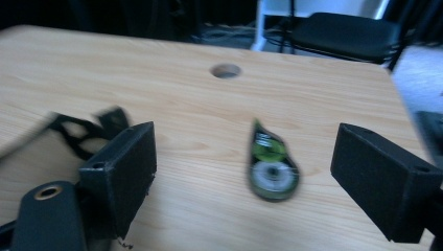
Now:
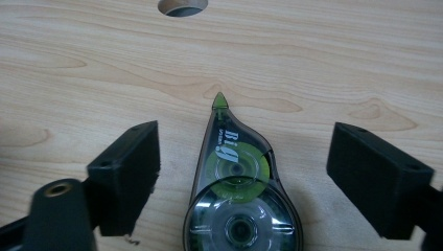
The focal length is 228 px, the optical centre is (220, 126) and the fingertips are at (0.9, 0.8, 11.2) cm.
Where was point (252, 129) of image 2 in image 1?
[276, 134]
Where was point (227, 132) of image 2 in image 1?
[263, 134]
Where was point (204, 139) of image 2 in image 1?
[250, 138]
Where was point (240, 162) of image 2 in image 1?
[272, 146]
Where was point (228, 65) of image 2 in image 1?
[257, 105]
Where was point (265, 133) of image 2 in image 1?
[282, 137]
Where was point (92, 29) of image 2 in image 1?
[175, 85]
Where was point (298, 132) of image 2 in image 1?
[299, 138]
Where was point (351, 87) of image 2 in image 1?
[327, 117]
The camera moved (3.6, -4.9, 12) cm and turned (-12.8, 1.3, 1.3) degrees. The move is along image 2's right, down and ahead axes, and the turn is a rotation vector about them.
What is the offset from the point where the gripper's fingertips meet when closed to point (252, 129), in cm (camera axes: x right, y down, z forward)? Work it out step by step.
Same point in image 1: (276, 134)
Lens distortion: small
Without the rotation = (276, 134) rotated by (12.8, -1.3, -1.3) degrees = (271, 81)
Disparity in y = 81 - 129 = -48 px
Pixels from centre = 81 - 126 = -45 px
Depth = (focal length * move down - pixels from centre * move ahead) / disparity = (228 * (-4.9) - (-45) * 12) / (-48) = (-1117.2 - (-540)) / (-48) = -577.2 / (-48) = 12.0 cm
Right of the camera = (x - centre x) * depth / focal length = (252 - 220) * 12.0 / 228 = 1.7 cm
Down from the camera = (y - centre y) * depth / focal length = (129 - 126) * 12.0 / 228 = 0.2 cm
Offset = (right, down, depth) - fingertips = (1.7, 0.2, 12.0) - (0.9, 0.8, 11.2) = (0.8, -0.6, 0.8) cm
Between the fingers? maybe
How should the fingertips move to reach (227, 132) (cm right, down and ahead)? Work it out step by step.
Same point in image 1: (263, 134)
Lens distortion: small
Without the rotation = (263, 134) rotated by (12.8, -1.3, -1.3) degrees = (258, 82)
Disparity in y = 82 - 132 = -50 px
Pixels from centre = 82 - 126 = -44 px
Depth = (focal length * move down - pixels from centre * move ahead) / disparity = (228 * (-4.9) - (-44) * 12) / (-50) = (-1117.2 - (-528)) / (-50) = -589.2 / (-50) = 11.8 cm
Right of the camera = (x - centre x) * depth / focal length = (227 - 220) * 11.8 / 228 = 0.4 cm
Down from the camera = (y - centre y) * depth / focal length = (132 - 126) * 11.8 / 228 = 0.3 cm
Offset = (right, down, depth) - fingertips = (0.4, 0.3, 11.8) - (0.9, 0.8, 11.2) = (-0.5, -0.5, 0.6) cm
Between the fingers? maybe
